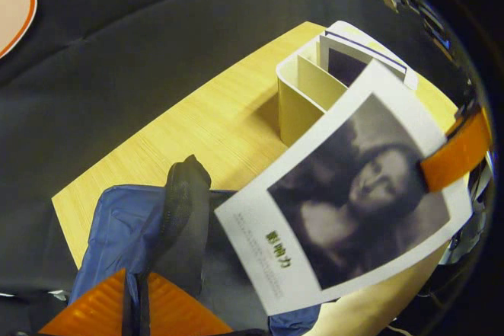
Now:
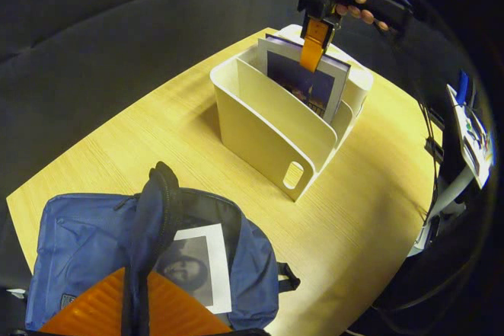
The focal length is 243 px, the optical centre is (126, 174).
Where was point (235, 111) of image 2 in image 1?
[298, 108]
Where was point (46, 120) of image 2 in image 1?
[97, 116]
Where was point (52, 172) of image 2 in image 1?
[101, 171]
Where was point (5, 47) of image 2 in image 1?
[55, 38]
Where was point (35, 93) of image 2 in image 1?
[86, 88]
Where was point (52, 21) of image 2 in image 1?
[105, 11]
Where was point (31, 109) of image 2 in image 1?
[82, 105]
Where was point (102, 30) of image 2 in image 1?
[155, 21]
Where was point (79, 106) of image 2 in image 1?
[131, 101]
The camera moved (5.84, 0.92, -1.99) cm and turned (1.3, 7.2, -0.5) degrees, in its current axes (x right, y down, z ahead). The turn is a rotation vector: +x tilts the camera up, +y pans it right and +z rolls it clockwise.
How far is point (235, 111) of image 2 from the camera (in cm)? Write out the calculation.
Same point in image 1: (298, 108)
Lens distortion: too large to triangulate
Estimated depth ≈ 36.7 cm
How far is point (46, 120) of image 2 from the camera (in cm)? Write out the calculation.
Same point in image 1: (97, 116)
Lens distortion: too large to triangulate
Estimated depth ≈ 53.0 cm
